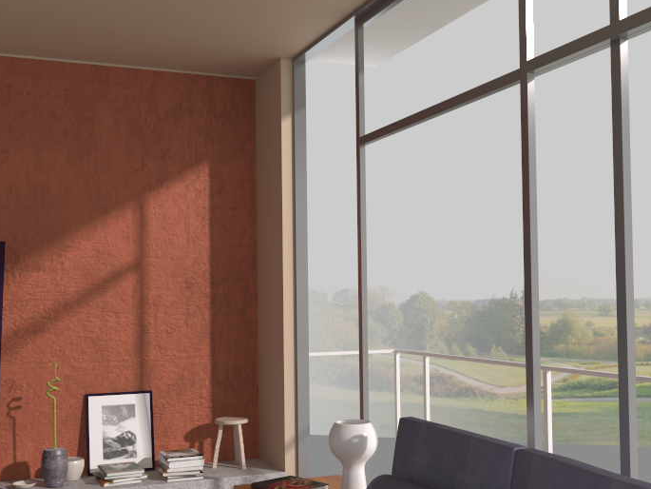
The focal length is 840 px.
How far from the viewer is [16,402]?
18.7 ft

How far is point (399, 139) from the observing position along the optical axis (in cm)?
2309

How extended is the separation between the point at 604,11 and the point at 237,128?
17.9 metres

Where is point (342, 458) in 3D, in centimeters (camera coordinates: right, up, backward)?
(8, -95, -371)

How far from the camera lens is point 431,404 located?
22.4 m

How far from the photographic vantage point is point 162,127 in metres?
6.20

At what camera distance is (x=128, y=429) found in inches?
232

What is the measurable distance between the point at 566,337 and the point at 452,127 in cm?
629

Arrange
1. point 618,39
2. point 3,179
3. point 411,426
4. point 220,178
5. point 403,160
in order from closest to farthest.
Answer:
point 618,39 < point 411,426 < point 3,179 < point 220,178 < point 403,160

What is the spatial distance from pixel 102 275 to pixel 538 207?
17.5 metres

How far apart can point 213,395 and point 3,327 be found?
60.7 inches

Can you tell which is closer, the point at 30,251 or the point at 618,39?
the point at 618,39

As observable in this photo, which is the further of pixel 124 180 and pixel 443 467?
pixel 124 180

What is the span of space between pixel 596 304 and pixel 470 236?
3646 mm

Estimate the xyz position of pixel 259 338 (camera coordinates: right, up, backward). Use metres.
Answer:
(-0.49, -0.71, -6.33)

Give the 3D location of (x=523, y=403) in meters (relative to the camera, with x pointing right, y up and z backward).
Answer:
(5.13, -4.13, -21.71)

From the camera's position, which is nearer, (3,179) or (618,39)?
(618,39)

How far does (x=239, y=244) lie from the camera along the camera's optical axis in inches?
250

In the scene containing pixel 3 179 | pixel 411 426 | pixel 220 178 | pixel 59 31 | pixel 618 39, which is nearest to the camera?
pixel 618 39

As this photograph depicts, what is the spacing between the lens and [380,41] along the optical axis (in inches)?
221

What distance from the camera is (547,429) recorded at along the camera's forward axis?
4.50 meters

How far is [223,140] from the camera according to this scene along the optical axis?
6.37 meters

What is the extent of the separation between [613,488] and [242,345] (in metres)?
4.23
